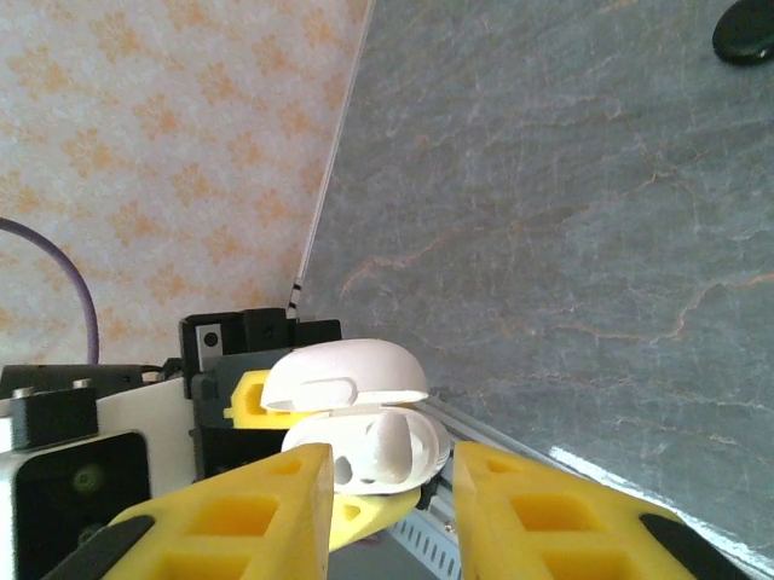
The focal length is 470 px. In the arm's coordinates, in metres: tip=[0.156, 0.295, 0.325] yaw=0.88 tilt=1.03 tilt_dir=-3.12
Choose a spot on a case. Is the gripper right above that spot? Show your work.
Case: pixel (363, 417)
Going straight down, the gripper lands at: (753, 426)
Gap right in the image ≈ -0.024 m
Gap up in the image ≈ 0.009 m
Image right, in the arm's axes = (cos(yaw), sin(yaw)) = (cos(0.88), sin(0.88)) = (0.637, 0.771)
Image up, in the arm's axes = (-sin(yaw), cos(yaw)) = (-0.771, 0.637)
Move = gap right * image right + gap up * image up = -0.024 * (0.637, 0.771) + 0.009 * (-0.771, 0.637) = (-0.022, -0.013) m
Target = tip + move = (0.156, 0.295) + (-0.022, -0.013) = (0.134, 0.282) m
Distance to move = sqrt((-0.022)^2 + (-0.013)^2) = 0.026 m
Lined up (within 0.02 m)? 0.026 >= 0.02, so no
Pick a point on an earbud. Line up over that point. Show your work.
Earbud: pixel (393, 441)
Going straight down, the gripper lands at: (753, 426)
Gap right in the image ≈ -0.019 m
Gap up in the image ≈ 0.003 m
Image right, in the arm's axes = (cos(yaw), sin(yaw)) = (cos(0.88), sin(0.88)) = (0.637, 0.771)
Image up, in the arm's axes = (-sin(yaw), cos(yaw)) = (-0.771, 0.637)
Move = gap right * image right + gap up * image up = -0.019 * (0.637, 0.771) + 0.003 * (-0.771, 0.637) = (-0.014, -0.013) m
Target = tip + move = (0.156, 0.295) + (-0.014, -0.013) = (0.142, 0.282) m
Distance to move = sqrt((-0.014)^2 + (-0.013)^2) = 0.019 m
Already lined up (within 0.02 m)? 0.019 < 0.02, so yes
